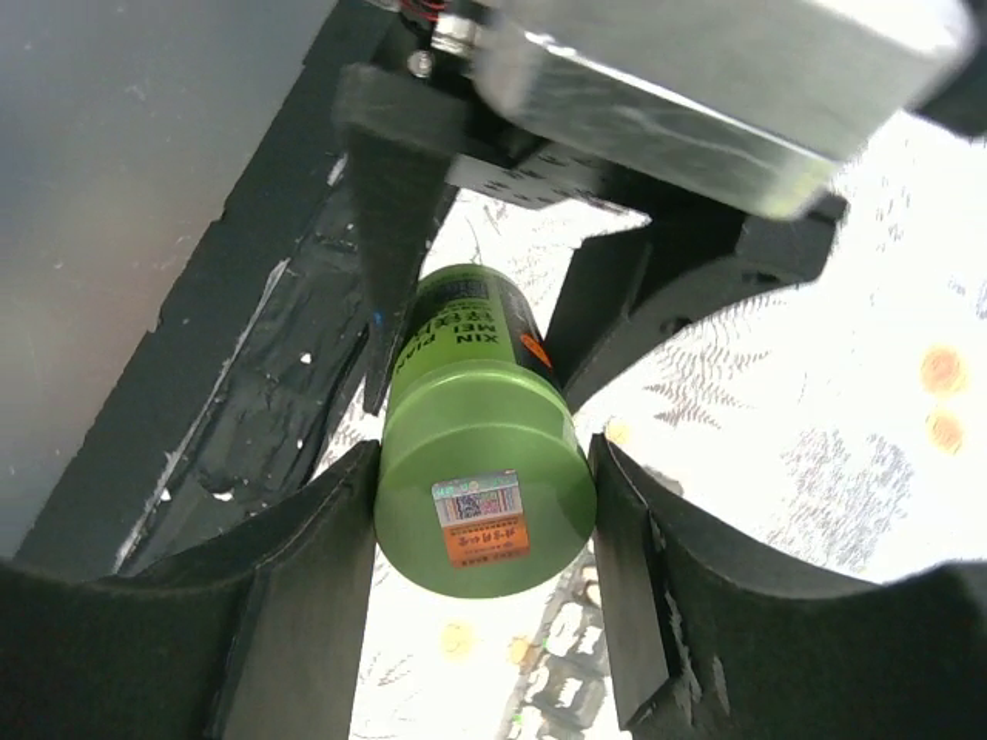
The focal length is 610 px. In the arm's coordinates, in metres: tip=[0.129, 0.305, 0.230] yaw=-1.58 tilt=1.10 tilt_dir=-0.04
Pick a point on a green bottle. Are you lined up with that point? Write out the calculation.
Green bottle: pixel (485, 509)
Where the gripper would land if lowered vertically: (488, 454)
Offset right in the image ≈ -0.001 m
Offset up in the image ≈ -0.014 m
Image right, in the arm's axes = (cos(yaw), sin(yaw)) = (cos(-1.58), sin(-1.58)) = (-0.009, -1.000)
Image up, in the arm's axes = (-sin(yaw), cos(yaw)) = (1.000, -0.009)
Move = offset right * image right + offset up * image up = -0.001 * (-0.009, -1.000) + (-0.014) * (1.000, -0.009) = (-0.014, 0.001) m
Goal = tip + move = (0.129, 0.305) + (-0.014, 0.001) = (0.115, 0.306) m
Distance to move = sqrt((-0.014)^2 + 0.001^2) = 0.014 m
Lined up (within 0.02 m)? 0.014 < 0.02, so yes
